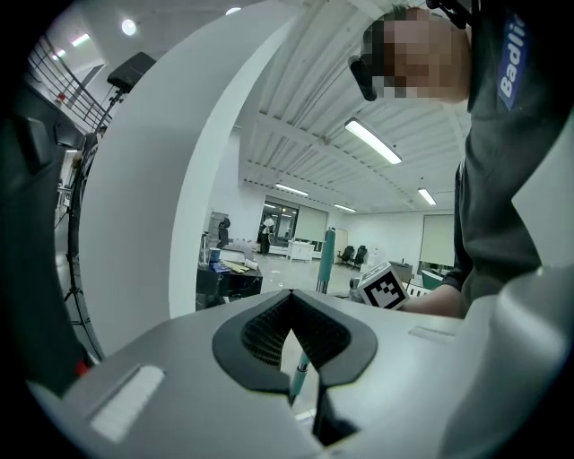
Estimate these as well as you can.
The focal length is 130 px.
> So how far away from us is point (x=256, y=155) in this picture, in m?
It's roughly 3.145 m from the lens.
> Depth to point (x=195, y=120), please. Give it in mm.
It's roughly 177 mm from the lens.
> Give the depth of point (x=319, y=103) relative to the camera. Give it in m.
1.455 m or so.
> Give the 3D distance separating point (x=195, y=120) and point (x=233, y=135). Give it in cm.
My estimate is 574.8 cm.
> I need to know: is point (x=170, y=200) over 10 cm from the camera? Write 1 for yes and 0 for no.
1
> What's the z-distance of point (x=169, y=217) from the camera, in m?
About 0.171 m.
